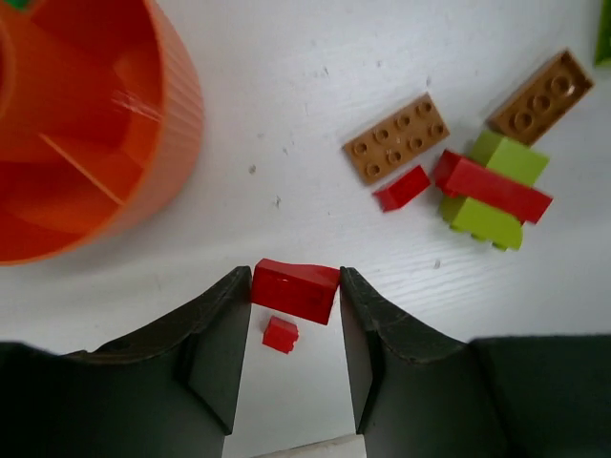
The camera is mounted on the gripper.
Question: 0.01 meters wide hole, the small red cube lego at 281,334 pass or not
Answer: No

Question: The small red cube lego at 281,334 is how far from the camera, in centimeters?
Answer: About 24.9 centimeters from the camera.

